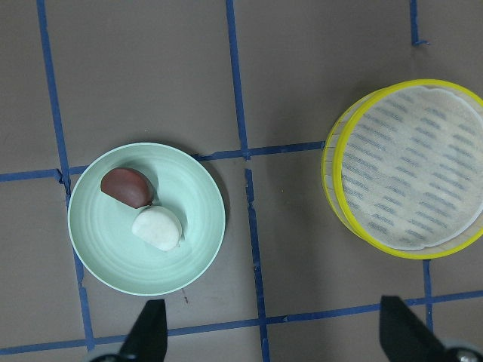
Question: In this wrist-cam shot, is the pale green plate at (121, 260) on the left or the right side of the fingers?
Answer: Left

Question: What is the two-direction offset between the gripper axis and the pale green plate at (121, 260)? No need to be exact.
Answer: Left by 0.18 m, down by 0.08 m

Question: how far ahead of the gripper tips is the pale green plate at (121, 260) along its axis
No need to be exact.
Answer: 0.31 m

